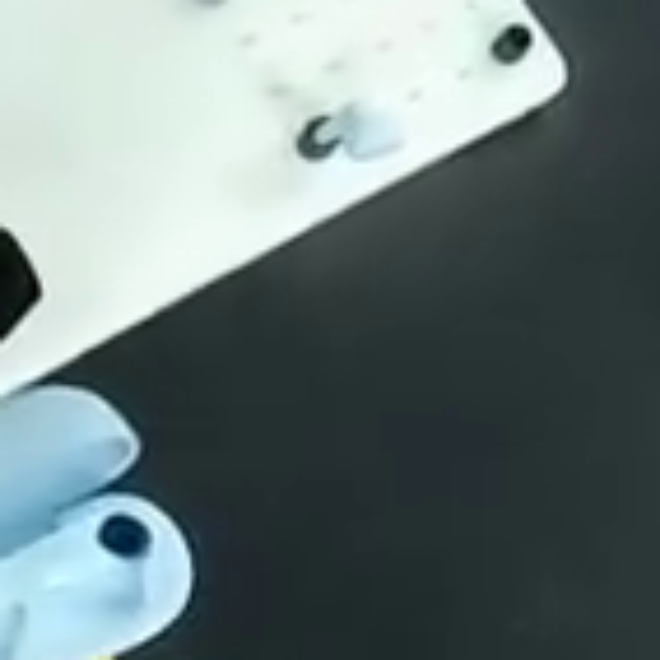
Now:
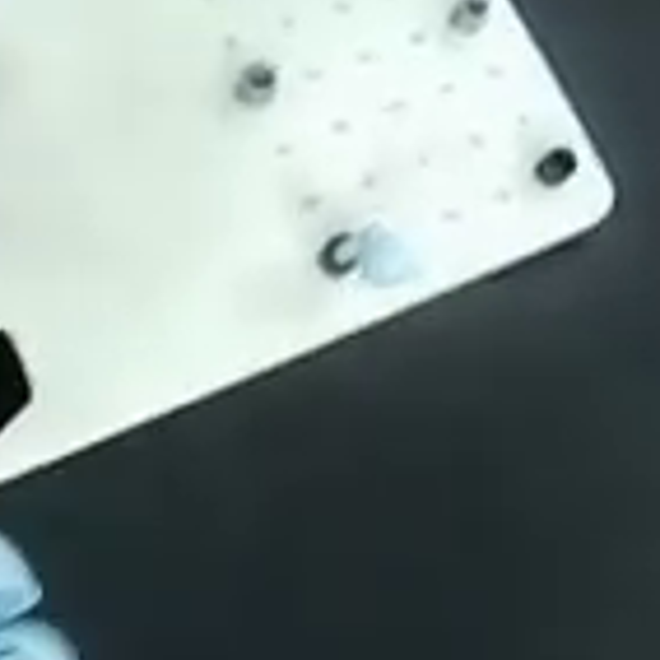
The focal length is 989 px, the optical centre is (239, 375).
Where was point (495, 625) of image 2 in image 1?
[507, 491]
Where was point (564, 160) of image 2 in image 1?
[518, 37]
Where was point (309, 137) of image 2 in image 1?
[271, 28]
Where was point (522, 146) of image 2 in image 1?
[476, 27]
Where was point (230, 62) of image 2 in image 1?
out of view
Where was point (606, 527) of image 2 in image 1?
[599, 387]
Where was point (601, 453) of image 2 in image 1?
[585, 315]
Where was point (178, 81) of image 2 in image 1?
out of view
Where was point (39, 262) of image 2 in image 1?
[16, 170]
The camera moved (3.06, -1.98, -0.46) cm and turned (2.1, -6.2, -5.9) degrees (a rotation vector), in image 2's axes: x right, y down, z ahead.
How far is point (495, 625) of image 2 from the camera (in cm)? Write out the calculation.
Match in image 1: (507, 491)
Lens distortion: too large to triangulate
Estimated depth ≈ 28.5 cm
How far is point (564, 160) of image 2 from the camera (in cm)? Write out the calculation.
Match in image 1: (518, 37)
Lens distortion: too large to triangulate
Estimated depth ≈ 30.1 cm
